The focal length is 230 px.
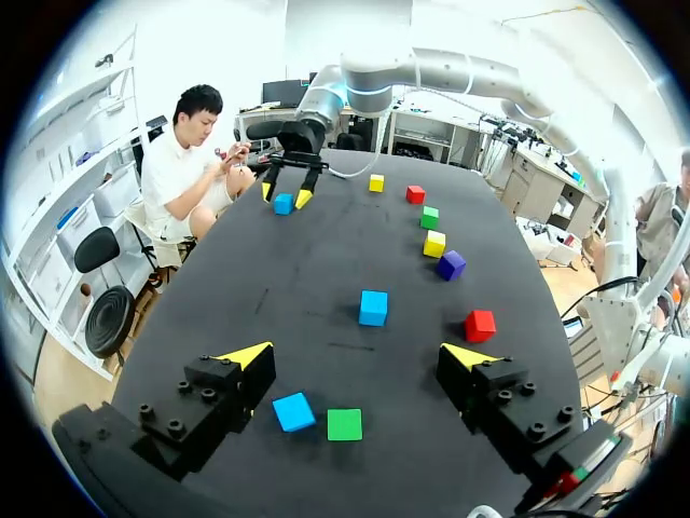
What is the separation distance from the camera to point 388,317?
28.0cm

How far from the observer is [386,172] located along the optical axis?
1.980ft

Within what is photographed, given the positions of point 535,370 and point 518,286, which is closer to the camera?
point 535,370

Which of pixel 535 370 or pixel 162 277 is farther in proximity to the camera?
pixel 162 277

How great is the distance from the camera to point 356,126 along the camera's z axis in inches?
84.07

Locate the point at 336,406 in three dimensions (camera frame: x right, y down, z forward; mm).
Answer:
(-19, 145, 199)

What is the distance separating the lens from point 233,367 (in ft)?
0.21

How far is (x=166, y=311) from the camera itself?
24.9cm

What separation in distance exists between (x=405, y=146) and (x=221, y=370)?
115.88 inches

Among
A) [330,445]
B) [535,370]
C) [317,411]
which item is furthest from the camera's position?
[535,370]

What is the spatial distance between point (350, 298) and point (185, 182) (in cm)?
102.1

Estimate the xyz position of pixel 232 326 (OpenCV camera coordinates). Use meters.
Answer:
(-0.157, 0.080, 0.252)

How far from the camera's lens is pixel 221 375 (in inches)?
2.25

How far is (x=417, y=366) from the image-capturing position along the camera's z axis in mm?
234

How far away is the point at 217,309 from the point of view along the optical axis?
267 mm

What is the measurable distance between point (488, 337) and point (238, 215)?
0.49 metres

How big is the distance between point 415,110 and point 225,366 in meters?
2.74

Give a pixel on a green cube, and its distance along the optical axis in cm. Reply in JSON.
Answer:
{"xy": [345, 425], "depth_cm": 16.3}
